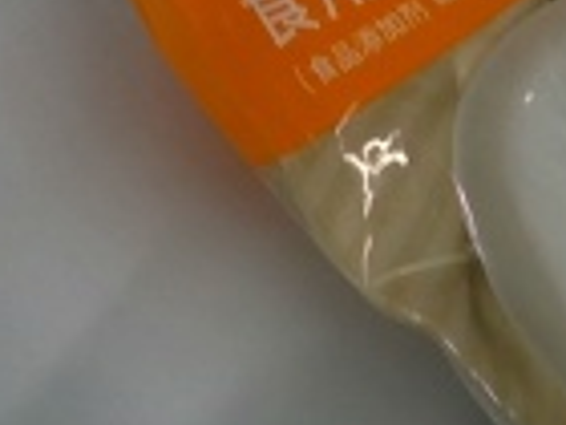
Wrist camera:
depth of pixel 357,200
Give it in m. roughly 0.137 metres
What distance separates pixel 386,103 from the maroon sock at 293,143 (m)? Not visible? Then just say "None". None
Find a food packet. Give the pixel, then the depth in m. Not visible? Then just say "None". 450,74, 0.147 metres
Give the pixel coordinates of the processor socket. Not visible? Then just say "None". None
